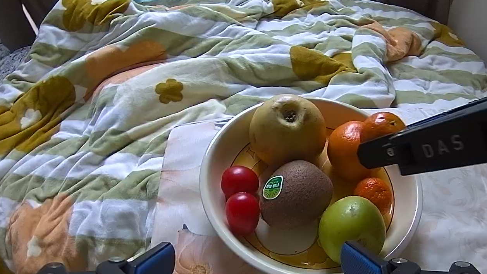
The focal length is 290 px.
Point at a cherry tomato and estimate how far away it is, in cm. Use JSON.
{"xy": [242, 213], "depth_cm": 22.1}
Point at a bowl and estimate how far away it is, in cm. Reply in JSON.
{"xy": [215, 157], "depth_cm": 25.7}
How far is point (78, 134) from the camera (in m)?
0.616
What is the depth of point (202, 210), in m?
0.256
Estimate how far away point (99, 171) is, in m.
0.523
